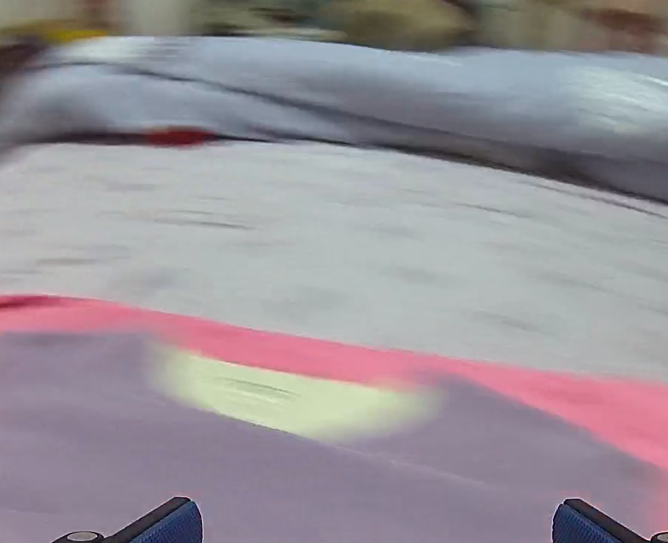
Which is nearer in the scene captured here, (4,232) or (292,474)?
(292,474)

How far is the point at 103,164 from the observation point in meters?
0.734

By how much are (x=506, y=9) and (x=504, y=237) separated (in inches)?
71.20

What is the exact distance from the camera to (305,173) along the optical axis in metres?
0.698

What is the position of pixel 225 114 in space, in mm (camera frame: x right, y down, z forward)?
(-167, -245, 823)

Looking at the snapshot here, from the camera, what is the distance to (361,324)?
1.257 feet

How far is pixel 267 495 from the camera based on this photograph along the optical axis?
213 mm

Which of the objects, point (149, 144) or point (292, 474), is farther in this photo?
point (149, 144)

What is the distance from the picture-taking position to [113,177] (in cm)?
67.7

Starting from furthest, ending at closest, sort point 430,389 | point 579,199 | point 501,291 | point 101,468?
point 579,199 > point 501,291 > point 430,389 > point 101,468

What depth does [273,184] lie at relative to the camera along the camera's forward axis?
652 millimetres

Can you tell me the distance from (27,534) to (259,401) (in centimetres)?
14.1

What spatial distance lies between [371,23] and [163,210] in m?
1.223

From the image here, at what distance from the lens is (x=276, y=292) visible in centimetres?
41.6

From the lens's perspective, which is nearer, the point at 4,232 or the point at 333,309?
the point at 333,309

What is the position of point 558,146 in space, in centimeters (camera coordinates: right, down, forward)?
(32.9, -19.9, 77.3)

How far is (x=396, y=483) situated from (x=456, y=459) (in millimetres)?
40

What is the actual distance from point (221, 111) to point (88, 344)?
1.922ft

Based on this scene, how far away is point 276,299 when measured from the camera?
0.407 m

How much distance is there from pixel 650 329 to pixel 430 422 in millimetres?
259

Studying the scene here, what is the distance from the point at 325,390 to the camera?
0.302 meters

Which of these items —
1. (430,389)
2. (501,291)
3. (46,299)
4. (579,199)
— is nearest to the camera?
(430,389)

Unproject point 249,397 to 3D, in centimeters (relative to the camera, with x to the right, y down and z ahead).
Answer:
(-4.6, 6.6, 29.1)
